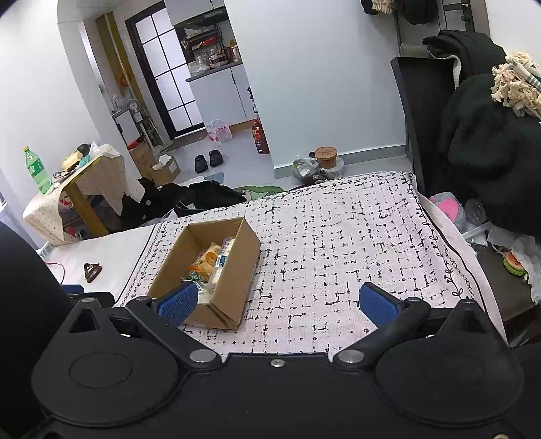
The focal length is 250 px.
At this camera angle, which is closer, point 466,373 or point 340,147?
point 466,373

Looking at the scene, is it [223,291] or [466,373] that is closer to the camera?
[466,373]

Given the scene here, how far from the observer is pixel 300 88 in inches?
53.25

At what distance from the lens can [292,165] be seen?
5.011 feet

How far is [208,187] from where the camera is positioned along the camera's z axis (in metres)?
1.420

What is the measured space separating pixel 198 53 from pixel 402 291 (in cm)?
318.3

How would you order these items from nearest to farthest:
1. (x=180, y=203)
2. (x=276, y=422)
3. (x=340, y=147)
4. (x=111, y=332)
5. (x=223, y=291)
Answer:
(x=276, y=422) → (x=111, y=332) → (x=223, y=291) → (x=180, y=203) → (x=340, y=147)

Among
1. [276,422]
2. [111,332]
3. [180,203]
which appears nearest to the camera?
[276,422]

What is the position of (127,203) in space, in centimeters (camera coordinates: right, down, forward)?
(-97.2, -11.7, 142.1)

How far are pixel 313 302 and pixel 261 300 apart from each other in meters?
0.097

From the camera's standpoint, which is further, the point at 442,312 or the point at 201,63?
the point at 201,63

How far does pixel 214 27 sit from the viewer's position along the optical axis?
2264 mm

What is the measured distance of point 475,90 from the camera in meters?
0.345

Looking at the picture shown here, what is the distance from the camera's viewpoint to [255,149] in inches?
85.24

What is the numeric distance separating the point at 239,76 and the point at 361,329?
264.1 centimetres

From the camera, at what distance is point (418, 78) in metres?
0.434

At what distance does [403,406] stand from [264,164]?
1.934 metres

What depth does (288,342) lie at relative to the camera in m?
0.372

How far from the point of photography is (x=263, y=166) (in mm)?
1874

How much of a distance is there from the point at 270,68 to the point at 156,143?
2.466 metres

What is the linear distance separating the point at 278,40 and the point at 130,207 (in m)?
1.376

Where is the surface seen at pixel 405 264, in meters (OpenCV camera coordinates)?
(0.231, 0.077, 0.413)

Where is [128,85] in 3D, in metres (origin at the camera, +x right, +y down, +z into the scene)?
(-1.998, -1.814, 2.564)
